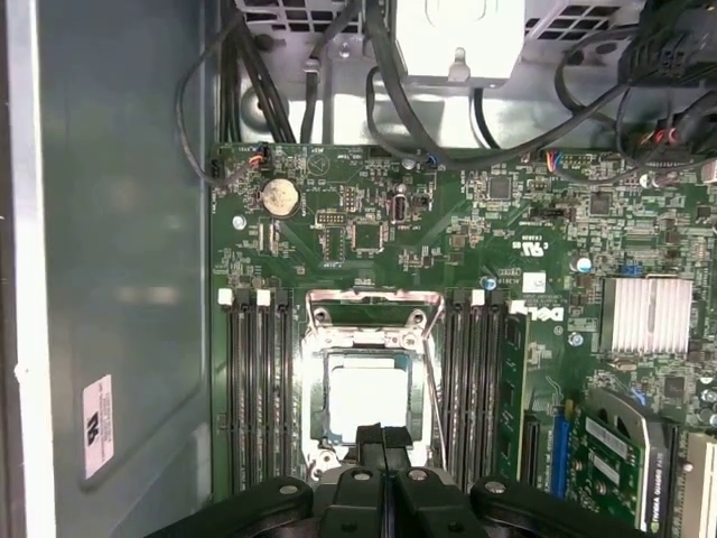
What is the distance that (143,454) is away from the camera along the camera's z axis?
0.602ft

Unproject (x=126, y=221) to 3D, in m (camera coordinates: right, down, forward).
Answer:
(-0.087, -0.020, 0.165)

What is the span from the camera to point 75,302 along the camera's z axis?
0.440ft

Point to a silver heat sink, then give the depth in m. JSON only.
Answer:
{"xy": [648, 316], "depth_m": 0.253}

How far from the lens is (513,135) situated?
26.5 centimetres

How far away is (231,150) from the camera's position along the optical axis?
9.91 inches

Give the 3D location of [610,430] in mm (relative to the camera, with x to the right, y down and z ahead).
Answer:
(124, 77, 215)

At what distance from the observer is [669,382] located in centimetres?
26.5

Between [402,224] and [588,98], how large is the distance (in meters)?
0.138

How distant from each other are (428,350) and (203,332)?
0.426 ft

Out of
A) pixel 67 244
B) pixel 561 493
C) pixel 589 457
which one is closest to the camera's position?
pixel 67 244

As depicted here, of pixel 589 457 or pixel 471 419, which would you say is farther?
pixel 471 419

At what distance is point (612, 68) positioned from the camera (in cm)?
26.5

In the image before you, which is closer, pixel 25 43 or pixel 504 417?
pixel 25 43

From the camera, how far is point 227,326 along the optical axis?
0.256 m

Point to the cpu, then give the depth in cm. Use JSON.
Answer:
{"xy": [363, 393], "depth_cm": 25.5}

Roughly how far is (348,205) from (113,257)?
0.434 feet

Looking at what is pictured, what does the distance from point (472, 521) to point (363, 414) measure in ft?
0.562

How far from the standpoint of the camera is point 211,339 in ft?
0.852
